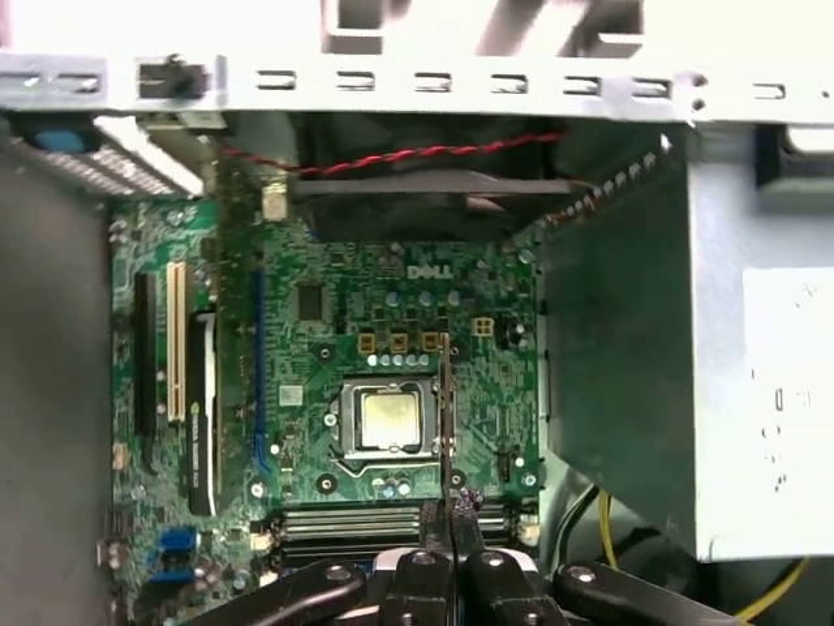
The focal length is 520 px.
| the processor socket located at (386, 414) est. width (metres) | 0.055 |
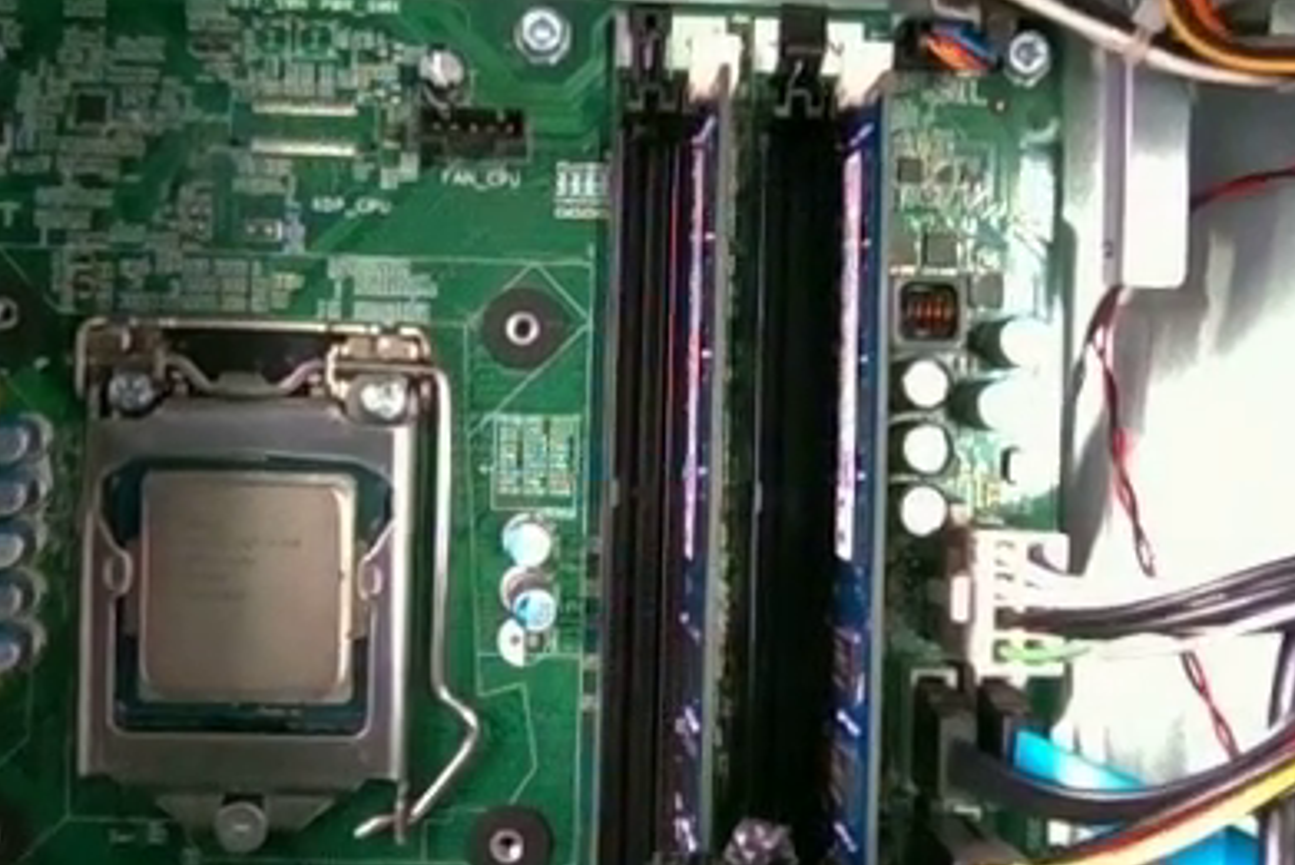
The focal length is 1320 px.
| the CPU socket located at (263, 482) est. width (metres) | 0.049 |
